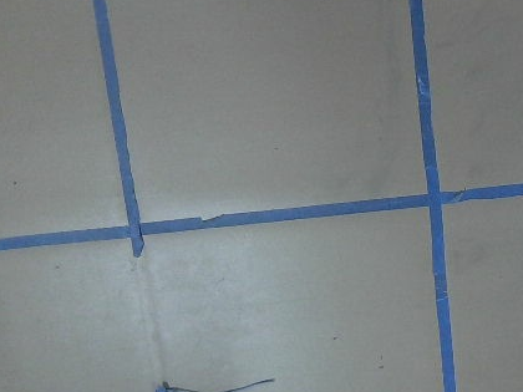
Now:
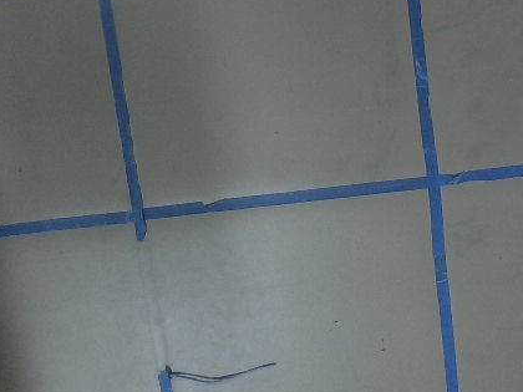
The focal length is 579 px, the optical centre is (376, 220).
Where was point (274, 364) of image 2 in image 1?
[272, 380]
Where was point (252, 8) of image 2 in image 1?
[252, 21]
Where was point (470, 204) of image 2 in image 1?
[471, 222]
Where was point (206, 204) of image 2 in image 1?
[204, 220]
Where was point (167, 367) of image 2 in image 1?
[164, 383]
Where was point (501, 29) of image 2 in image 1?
[505, 46]
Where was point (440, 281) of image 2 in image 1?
[440, 299]
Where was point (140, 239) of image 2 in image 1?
[136, 254]
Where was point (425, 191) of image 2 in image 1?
[426, 208]
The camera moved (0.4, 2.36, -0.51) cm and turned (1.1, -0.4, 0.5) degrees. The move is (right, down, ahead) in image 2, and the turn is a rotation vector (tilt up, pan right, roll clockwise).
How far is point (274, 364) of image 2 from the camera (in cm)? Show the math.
Same point in image 1: (272, 380)
Lens distortion: small
With the camera's turn undone = (272, 380) rotated by (-1.1, 0.4, -0.5) degrees = (277, 393)
Parallax in y = 393 - 364 = 29 px
Pixels from centre = 393 - 220 = 173 px
Depth = (focal length · move down - pixels from centre · move ahead) / parallax = (579 · 2.36 - 173 · (-0.51)) / 29 = (1366.44 - (-88.23)) / 29 = 1454.67 / 29 = 50.2 cm
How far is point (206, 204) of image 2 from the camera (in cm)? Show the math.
Same point in image 1: (204, 220)
Lens distortion: small
With the camera's turn undone = (204, 220) rotated by (-1.1, 0.4, -0.5) degrees = (208, 233)
Parallax in y = 233 - 204 = 29 px
Pixels from centre = 233 - 220 = 13 px
Depth = (focal length · move down - pixels from centre · move ahead) / parallax = (579 · 2.36 - 13 · (-0.51)) / 29 = (1366.44 - (-6.63)) / 29 = 1373.07 / 29 = 47.3 cm
